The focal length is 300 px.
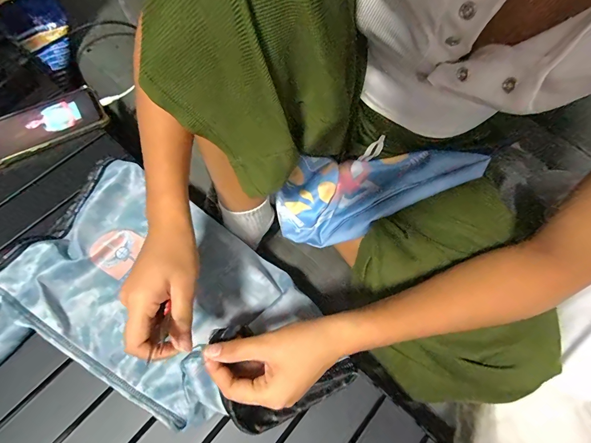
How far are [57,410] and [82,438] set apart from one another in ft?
0.137

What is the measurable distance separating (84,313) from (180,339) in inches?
7.54

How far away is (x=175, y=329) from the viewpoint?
0.255 meters

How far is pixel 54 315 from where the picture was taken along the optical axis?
0.347 meters

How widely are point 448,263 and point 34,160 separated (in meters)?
0.574

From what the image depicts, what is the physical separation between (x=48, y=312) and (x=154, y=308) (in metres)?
0.187

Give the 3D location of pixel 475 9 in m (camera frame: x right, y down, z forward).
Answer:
(0.104, -0.122, 0.176)

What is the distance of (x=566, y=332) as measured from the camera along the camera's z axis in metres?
0.327

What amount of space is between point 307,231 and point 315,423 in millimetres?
244

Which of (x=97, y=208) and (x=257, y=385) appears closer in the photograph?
(x=257, y=385)

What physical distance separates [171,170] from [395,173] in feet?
0.936

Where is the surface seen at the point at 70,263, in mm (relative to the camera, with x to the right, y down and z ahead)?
(-272, 50, 368)

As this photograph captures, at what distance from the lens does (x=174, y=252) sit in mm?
278

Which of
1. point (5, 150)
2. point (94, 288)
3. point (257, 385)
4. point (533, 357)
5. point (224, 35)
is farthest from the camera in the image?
point (5, 150)

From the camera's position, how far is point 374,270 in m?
0.373

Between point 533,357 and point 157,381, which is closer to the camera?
point 533,357

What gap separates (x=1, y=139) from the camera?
1.422 feet

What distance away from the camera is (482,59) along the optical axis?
0.202 metres

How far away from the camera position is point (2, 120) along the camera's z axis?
0.450 m

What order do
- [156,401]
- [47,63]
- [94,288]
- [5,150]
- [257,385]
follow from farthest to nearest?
[47,63], [5,150], [94,288], [156,401], [257,385]

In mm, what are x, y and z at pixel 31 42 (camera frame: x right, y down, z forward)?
(-466, -317, 539)

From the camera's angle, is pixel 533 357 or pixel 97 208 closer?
pixel 533 357

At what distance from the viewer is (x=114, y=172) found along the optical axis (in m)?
0.420
